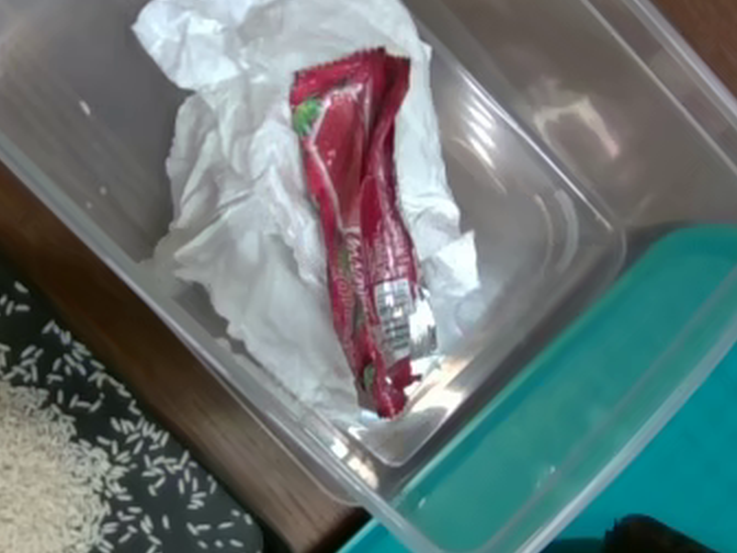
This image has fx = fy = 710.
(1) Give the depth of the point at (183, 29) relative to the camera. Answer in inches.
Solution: 11.7 inches.
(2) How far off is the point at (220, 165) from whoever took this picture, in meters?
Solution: 0.277 meters.
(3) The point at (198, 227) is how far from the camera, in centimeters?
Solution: 26.8 centimeters.
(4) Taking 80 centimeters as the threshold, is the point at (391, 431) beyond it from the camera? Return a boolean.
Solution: False
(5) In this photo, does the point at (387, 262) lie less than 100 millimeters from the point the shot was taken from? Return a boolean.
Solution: False
